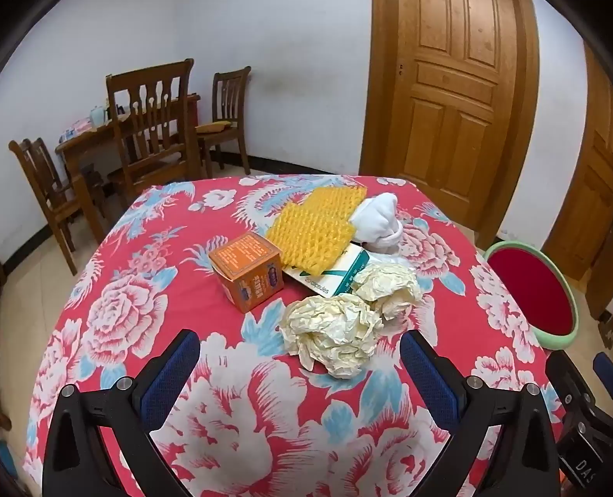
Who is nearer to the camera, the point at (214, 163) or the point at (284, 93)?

the point at (284, 93)

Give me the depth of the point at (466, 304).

21.4 centimetres

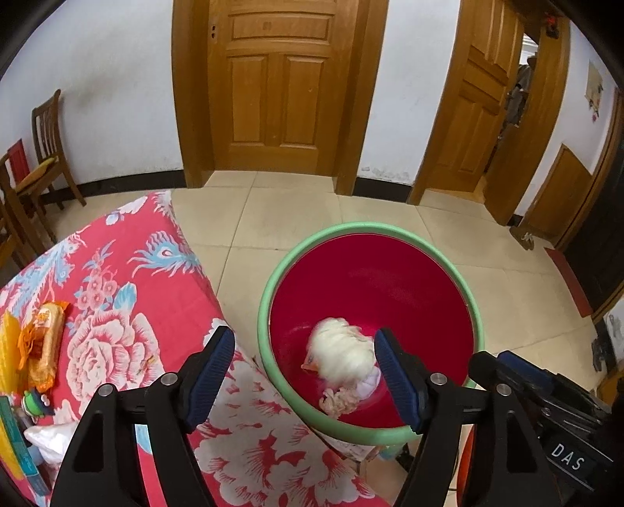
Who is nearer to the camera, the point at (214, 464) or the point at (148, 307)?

the point at (214, 464)

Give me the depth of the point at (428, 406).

6.4 centimetres

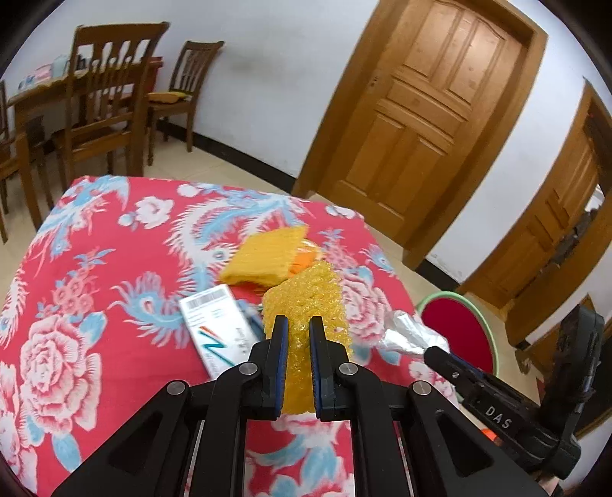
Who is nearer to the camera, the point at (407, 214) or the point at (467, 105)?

the point at (467, 105)

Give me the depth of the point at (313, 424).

17.4 centimetres

